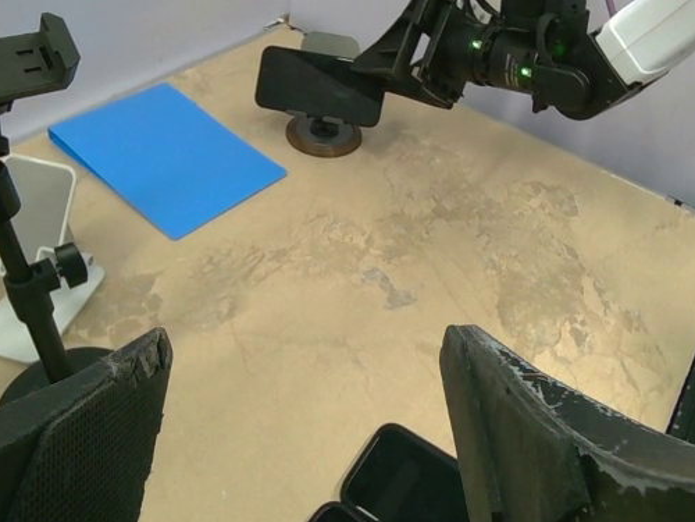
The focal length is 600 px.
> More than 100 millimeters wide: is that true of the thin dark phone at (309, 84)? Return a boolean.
false
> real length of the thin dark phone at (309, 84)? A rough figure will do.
142 millimeters
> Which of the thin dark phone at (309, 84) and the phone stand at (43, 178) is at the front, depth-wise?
the phone stand
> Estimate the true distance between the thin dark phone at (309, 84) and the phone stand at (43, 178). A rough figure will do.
311 millimeters
